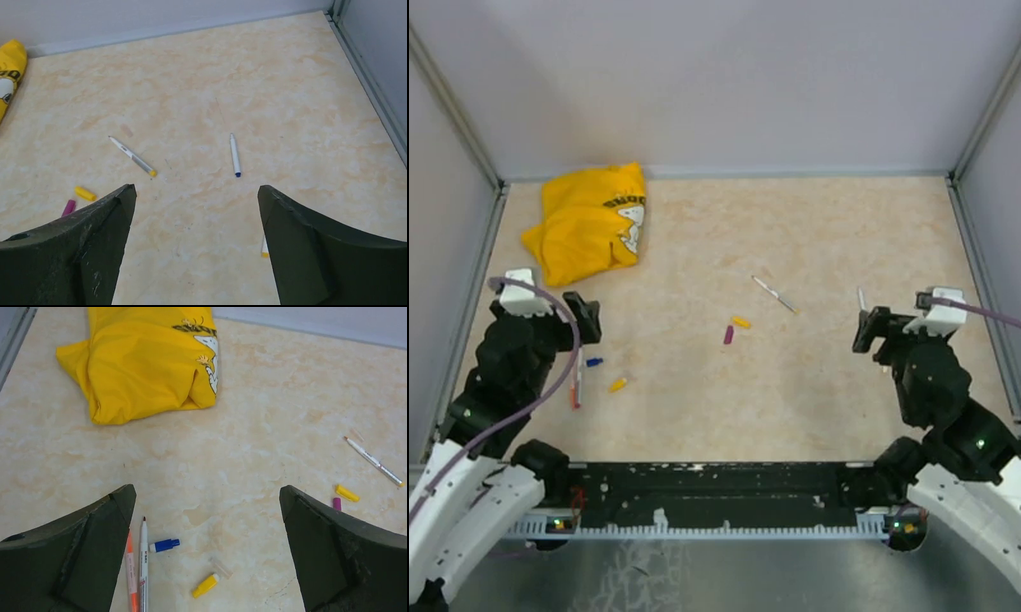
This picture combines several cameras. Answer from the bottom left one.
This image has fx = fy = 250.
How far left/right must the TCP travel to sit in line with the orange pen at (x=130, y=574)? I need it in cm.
9.9cm to the left.
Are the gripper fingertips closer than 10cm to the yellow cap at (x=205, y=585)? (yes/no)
No.
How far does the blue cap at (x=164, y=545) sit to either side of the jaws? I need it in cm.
5.8cm to the left.
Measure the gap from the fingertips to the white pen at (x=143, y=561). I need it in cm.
22.6cm.
